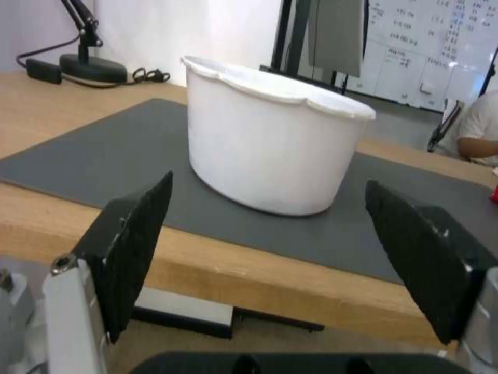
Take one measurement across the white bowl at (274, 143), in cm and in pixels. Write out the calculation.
Physical span: about 17.5 cm
Opposite edges: (188, 118), (347, 165)
Span in the image = sqrt((347 - 188)^2 + (165 - 118)^2) = 166 px
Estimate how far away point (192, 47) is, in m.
0.760
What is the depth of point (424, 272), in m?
0.093
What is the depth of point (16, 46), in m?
0.718
